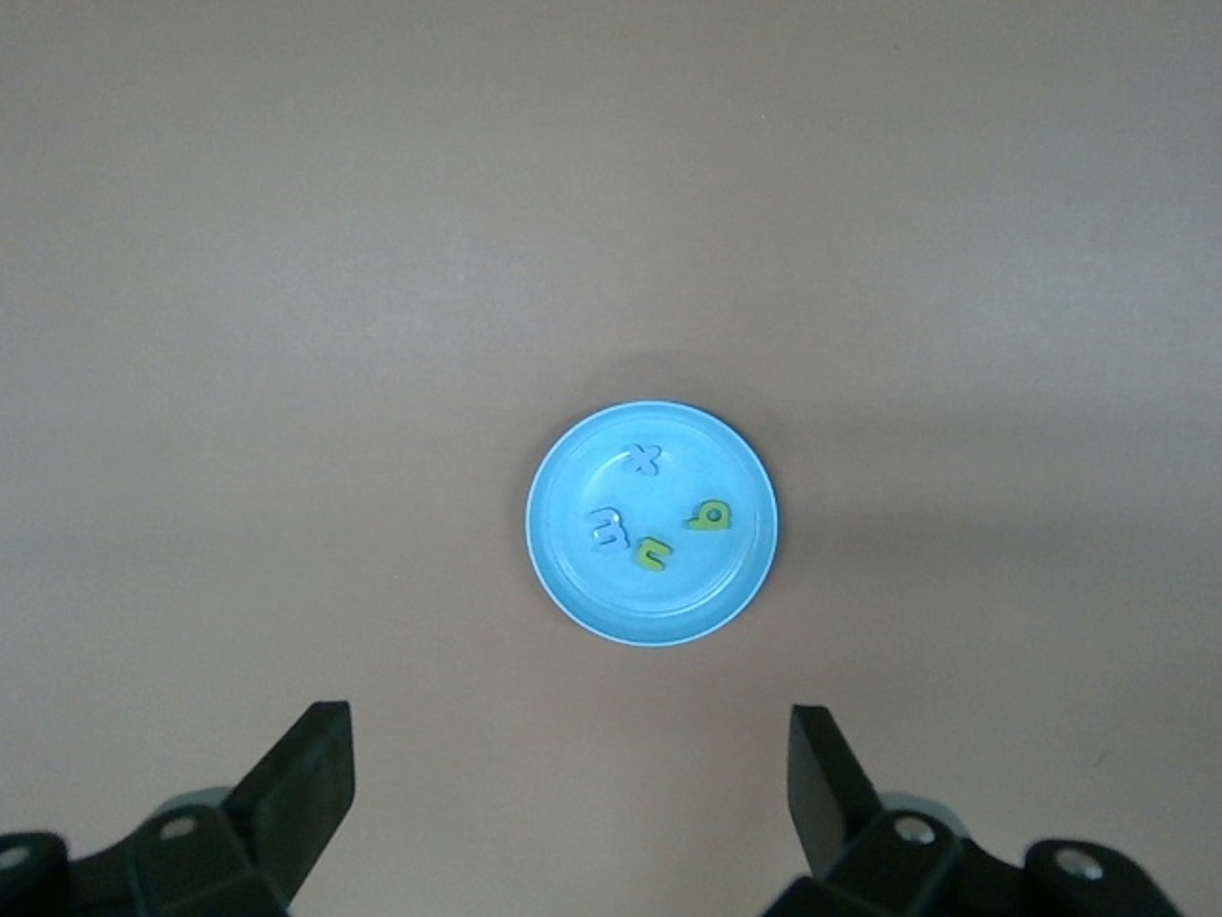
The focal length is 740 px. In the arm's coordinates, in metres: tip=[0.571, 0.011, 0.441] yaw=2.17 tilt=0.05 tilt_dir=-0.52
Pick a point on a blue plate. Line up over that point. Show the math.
Blue plate: pixel (652, 507)
Spot straight below the gripper: (631, 482)
Offset right in the image ≈ 0.016 m
Offset up in the image ≈ -0.021 m
Image right, in the arm's axes = (cos(yaw), sin(yaw)) = (cos(2.17), sin(2.17)) = (-0.564, 0.826)
Image up, in the arm's axes = (-sin(yaw), cos(yaw)) = (-0.826, -0.564)
Move = offset right × image right + offset up × image up = 0.016 × (-0.564, 0.826) + (-0.021) × (-0.826, -0.564) = (0.008, 0.025) m
Target = tip + move = (0.571, 0.011) + (0.008, 0.025) = (0.579, 0.036) m
Length of the move = √(0.008² + 0.025²) = 0.026 m
Lined up to begin with (within 0.02 m)? 0.026 ≥ 0.02, so no
